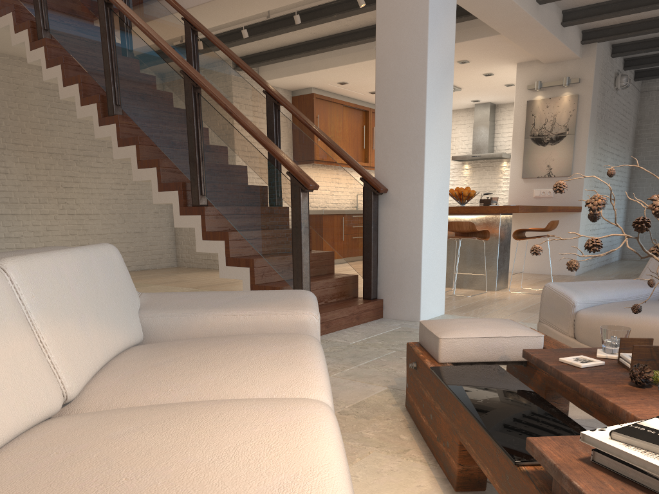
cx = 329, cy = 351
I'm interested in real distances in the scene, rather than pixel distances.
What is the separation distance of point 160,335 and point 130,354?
337mm

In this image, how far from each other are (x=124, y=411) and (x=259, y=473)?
0.53 m

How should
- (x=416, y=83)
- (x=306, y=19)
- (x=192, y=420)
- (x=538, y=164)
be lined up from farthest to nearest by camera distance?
(x=538, y=164) > (x=306, y=19) > (x=416, y=83) > (x=192, y=420)

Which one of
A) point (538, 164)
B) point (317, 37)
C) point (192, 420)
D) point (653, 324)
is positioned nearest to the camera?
point (192, 420)

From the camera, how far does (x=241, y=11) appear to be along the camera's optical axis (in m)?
5.69

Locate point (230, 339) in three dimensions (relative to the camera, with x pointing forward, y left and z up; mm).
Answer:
(1944, 345, 42)

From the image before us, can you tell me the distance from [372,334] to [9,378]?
304 centimetres

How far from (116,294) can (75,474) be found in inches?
45.2

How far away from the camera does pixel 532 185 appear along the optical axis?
7.77 metres

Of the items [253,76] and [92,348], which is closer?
[92,348]

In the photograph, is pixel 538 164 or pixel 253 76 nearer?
pixel 253 76

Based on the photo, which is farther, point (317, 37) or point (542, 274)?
point (542, 274)

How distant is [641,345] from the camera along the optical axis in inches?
68.4

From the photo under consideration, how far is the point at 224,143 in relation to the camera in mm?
4111

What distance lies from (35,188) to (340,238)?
513 cm

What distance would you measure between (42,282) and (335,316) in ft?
9.18

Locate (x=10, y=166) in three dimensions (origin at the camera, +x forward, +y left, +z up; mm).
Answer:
(7318, 4159, 2418)

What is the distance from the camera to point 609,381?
158cm

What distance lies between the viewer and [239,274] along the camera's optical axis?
422 cm

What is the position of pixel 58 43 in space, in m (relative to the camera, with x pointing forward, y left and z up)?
(5.19, 2.51, 2.85)

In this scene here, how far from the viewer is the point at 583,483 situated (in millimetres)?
985

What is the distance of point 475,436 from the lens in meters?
1.54

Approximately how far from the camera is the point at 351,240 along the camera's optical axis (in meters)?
4.68
